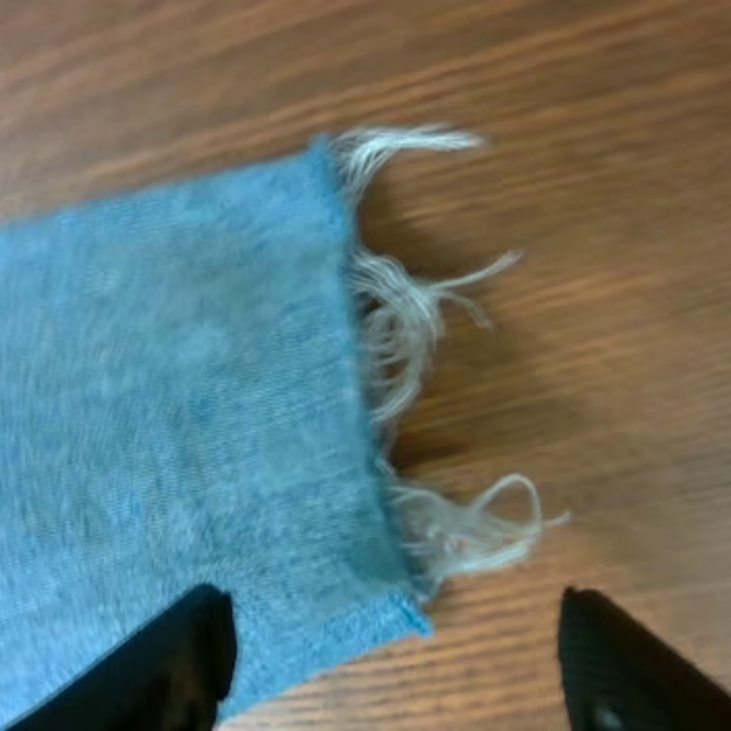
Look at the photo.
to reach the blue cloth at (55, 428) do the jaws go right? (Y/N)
N
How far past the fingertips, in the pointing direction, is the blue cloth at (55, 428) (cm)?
6.8 cm
